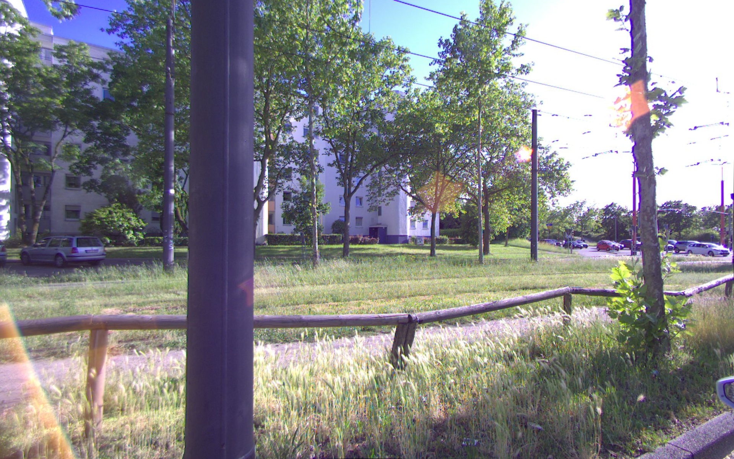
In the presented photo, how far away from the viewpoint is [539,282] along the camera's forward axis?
11069mm

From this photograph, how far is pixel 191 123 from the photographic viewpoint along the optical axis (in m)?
1.80

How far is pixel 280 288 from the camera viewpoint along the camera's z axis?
8.73 m

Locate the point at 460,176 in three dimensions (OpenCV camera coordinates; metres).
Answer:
(7.93, -4.70, 33.05)

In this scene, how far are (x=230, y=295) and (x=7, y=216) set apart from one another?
34.2m

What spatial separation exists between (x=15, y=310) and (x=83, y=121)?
25.1 m

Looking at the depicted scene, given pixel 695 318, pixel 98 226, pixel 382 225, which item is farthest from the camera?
pixel 382 225

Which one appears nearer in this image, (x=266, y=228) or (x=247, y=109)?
(x=247, y=109)

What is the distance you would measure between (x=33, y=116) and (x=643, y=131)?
31941 mm

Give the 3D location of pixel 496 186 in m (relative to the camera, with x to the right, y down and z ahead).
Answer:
(11.82, -4.08, 35.02)

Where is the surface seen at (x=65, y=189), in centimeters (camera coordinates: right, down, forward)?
(-2791, -373, 3455)

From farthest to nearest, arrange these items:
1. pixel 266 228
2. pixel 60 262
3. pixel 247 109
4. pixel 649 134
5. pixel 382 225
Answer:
1. pixel 382 225
2. pixel 266 228
3. pixel 60 262
4. pixel 649 134
5. pixel 247 109

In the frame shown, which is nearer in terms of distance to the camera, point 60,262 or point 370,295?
point 370,295

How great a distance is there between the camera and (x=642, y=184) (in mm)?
4314

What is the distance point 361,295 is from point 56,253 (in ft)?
55.6

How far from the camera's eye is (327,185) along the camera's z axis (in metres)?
50.2

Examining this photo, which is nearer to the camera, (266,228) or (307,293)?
(307,293)

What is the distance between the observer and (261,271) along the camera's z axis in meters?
11.7

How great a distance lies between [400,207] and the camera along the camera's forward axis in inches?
2051

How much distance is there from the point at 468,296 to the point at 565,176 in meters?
29.8

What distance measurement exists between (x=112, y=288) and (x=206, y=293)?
3.13 meters

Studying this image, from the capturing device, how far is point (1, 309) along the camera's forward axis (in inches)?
241

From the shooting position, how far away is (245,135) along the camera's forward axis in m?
1.93
